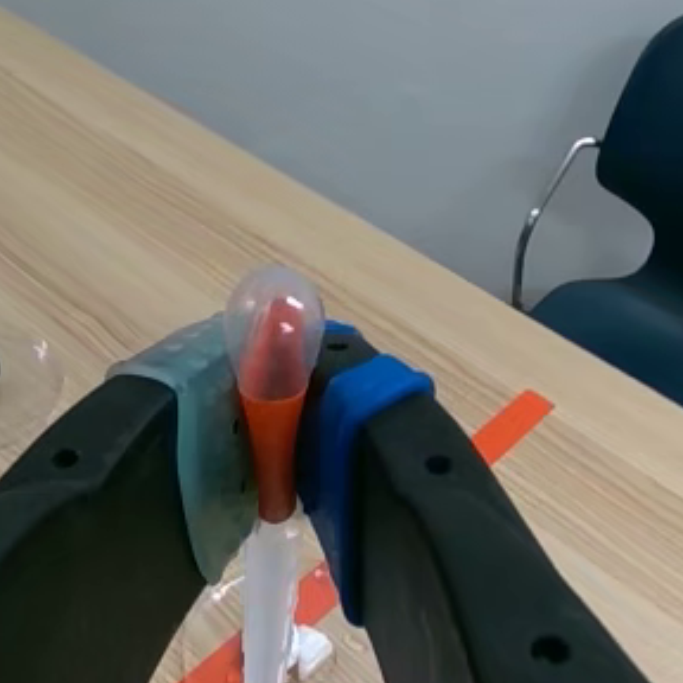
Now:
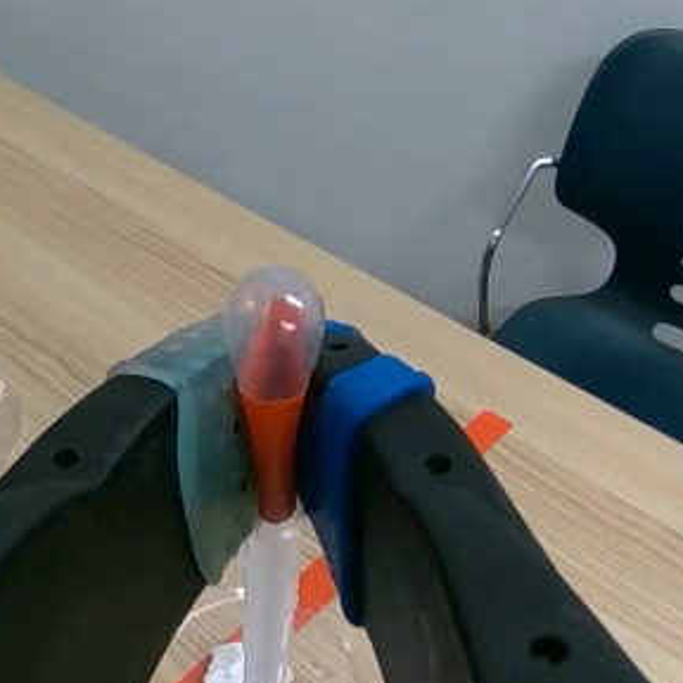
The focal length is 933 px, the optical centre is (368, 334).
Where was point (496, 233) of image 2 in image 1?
[534, 212]
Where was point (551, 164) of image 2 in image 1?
[593, 145]
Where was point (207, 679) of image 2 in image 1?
[247, 648]
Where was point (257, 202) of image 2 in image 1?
[292, 172]
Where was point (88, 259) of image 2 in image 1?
[131, 222]
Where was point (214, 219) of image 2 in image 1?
[257, 186]
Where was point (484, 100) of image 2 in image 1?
[528, 77]
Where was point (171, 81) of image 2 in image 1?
[212, 46]
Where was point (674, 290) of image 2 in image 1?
out of view
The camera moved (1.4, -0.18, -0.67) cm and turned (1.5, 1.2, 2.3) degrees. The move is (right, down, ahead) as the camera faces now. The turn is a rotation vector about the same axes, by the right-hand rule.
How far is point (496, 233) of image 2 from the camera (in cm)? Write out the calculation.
Match in image 1: (534, 212)
Lens distortion: small
Without the rotation = (534, 212) rotated by (-1.5, -1.2, -2.3) degrees = (509, 231)
Shift in x = 509 - 496 = 13 px
Pixels from centre = 509 - 368 = 141 px
Depth = (focal length * move right - pixels from centre * move ahead) / shift = (933 * 1.4 - 141 * (-0.67)) / 13 = (1306.2 - (-94.47)) / 13 = 1400.67 / 13 = 107.7 cm
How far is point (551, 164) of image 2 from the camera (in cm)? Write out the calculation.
Match in image 1: (593, 145)
Lens distortion: small
Without the rotation = (593, 145) rotated by (-1.5, -1.2, -2.3) degrees = (564, 163)
Shift in x = 564 - 551 = 13 px
Pixels from centre = 564 - 368 = 196 px
Depth = (focal length * move right - pixels from centre * move ahead) / shift = (933 * 1.4 - 196 * (-0.67)) / 13 = (1306.2 - (-131.32)) / 13 = 1437.52 / 13 = 110.6 cm
